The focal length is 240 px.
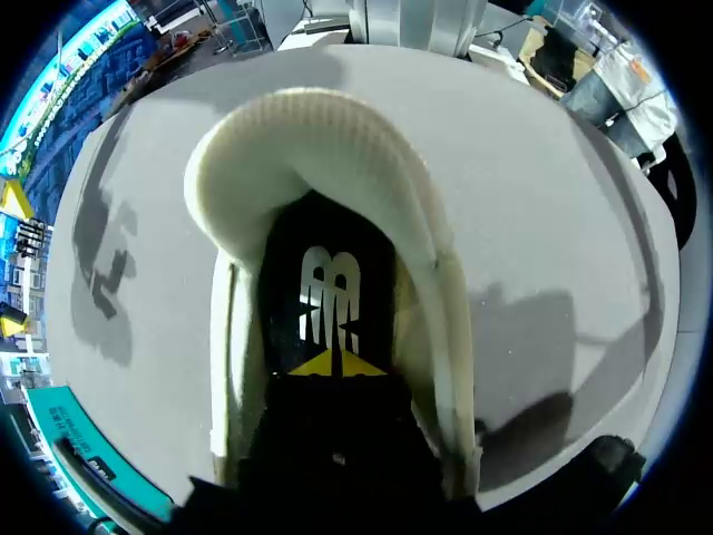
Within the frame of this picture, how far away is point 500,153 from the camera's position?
148 mm

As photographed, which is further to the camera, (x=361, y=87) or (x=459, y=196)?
(x=361, y=87)

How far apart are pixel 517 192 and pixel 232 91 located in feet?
0.972

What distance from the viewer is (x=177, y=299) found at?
152mm

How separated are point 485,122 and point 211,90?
0.303 metres

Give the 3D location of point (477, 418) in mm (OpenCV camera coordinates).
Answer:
(90, 107, 122)

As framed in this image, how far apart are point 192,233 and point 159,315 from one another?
0.078 meters

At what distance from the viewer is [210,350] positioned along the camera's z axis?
5.66 inches

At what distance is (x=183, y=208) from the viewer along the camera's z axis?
163 mm

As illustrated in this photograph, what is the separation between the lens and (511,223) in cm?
14.0

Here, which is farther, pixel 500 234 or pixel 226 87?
pixel 226 87

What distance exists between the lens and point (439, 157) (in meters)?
0.151

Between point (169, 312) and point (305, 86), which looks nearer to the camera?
point (169, 312)

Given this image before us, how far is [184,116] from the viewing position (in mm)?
187

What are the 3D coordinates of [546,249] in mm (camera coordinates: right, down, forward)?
(152, -14, 134)

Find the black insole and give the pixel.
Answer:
(329, 280)

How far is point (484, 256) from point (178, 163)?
279 mm

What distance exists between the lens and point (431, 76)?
16.6 centimetres
